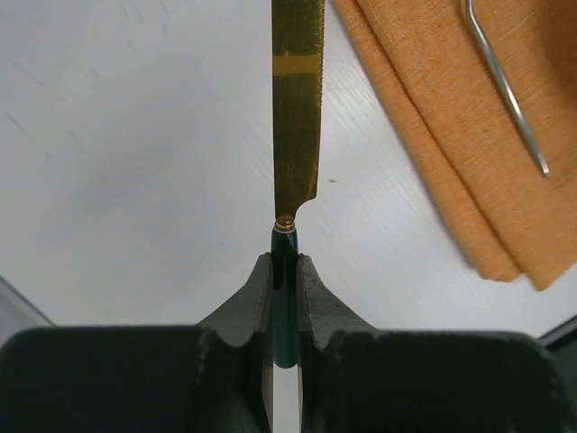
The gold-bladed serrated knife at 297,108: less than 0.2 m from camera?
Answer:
yes
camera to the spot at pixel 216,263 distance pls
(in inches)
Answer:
12.9 in
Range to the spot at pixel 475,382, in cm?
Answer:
3.1 cm
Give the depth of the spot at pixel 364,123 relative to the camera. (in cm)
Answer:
29.4 cm
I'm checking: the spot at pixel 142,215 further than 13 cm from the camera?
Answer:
yes
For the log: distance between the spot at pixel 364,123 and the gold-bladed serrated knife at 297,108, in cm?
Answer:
19.7 cm
